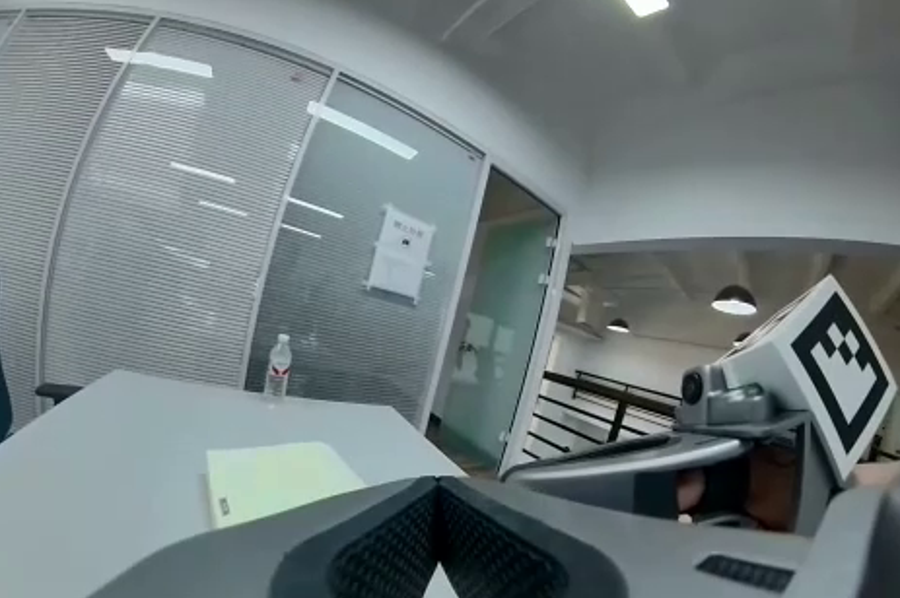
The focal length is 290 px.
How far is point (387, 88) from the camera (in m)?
1.347
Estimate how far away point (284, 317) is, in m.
1.323
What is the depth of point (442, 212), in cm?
168.2
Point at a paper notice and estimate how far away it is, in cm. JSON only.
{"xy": [399, 253], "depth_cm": 158.2}
